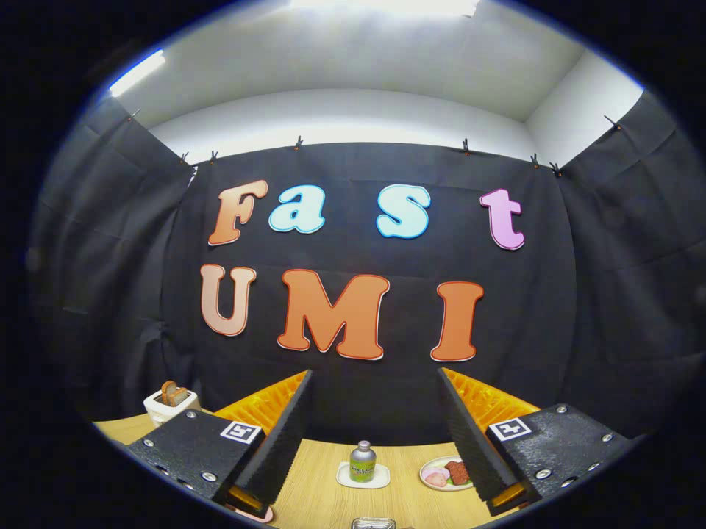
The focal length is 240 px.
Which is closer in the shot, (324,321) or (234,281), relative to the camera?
(324,321)

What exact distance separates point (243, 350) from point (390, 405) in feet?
1.882

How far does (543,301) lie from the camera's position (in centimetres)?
65.9

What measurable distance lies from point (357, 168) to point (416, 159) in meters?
0.253

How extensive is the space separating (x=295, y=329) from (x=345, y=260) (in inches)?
12.46

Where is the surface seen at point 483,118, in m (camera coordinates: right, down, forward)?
(1.092, -1.506, 1.508)

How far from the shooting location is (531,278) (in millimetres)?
693

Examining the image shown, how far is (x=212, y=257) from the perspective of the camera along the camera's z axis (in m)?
0.909

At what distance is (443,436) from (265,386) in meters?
0.679

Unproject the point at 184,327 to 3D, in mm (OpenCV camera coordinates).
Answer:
(-762, 304, 846)

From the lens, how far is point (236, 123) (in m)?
1.458

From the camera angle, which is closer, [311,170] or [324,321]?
[324,321]

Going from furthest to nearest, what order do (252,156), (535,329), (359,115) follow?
(359,115) → (252,156) → (535,329)

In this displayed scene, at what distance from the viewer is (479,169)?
84.6cm

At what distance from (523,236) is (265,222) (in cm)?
99.4

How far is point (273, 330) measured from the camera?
786 mm

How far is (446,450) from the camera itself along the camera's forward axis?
515mm

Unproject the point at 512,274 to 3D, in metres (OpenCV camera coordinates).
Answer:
(0.554, 0.034, 0.708)

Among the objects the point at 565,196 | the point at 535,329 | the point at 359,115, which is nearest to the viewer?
the point at 535,329

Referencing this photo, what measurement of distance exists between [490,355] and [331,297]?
23.16 inches

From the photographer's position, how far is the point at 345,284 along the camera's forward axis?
78.4cm

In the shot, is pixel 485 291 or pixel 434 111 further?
pixel 434 111

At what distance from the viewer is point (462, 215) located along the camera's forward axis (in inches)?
31.01
